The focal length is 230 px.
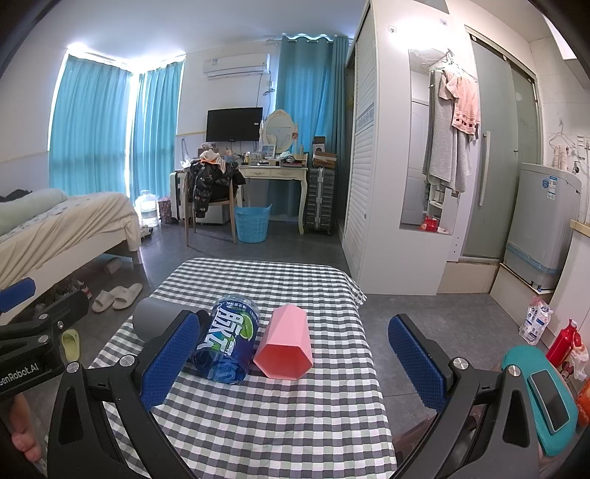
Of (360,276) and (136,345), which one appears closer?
(136,345)

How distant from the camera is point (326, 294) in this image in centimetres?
43.0

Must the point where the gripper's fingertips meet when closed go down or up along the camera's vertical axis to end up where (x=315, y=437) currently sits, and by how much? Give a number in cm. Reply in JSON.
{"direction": "down", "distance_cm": 15.4}

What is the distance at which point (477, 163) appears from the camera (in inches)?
39.82

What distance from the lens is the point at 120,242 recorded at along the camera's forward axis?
50.35 inches

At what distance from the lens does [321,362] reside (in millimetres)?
272

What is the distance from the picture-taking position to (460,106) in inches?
32.07

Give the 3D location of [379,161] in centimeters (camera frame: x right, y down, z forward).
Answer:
(44.2, -44.7, 107.1)

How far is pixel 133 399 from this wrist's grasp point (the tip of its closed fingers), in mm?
100

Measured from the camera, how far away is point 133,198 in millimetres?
2915

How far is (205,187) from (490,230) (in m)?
2.154

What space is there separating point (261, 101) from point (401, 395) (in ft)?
9.804

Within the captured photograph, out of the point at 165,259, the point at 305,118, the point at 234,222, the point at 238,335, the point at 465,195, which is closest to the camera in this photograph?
the point at 238,335

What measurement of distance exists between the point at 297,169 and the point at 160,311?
84.40 inches

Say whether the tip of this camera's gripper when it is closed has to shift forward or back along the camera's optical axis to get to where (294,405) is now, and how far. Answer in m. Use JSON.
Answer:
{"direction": "forward", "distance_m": 0.079}

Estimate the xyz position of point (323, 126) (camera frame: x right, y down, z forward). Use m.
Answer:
(0.332, -1.424, 2.387)

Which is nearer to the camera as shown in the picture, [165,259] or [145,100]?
[165,259]

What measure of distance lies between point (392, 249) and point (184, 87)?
128.59 inches

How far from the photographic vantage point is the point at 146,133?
262.7cm

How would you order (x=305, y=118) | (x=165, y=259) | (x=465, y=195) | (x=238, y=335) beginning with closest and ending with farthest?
(x=238, y=335) → (x=465, y=195) → (x=165, y=259) → (x=305, y=118)

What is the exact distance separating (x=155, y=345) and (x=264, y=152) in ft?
8.761

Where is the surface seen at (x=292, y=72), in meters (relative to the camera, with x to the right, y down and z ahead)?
(-0.028, -2.133, 2.175)

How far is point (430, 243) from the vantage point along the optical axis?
1197mm

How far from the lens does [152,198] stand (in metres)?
2.378

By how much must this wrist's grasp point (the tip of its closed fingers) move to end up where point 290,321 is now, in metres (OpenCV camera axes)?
(-0.008, 0.056, 0.144)

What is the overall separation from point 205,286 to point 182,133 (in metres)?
3.013

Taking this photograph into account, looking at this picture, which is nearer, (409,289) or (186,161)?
(409,289)
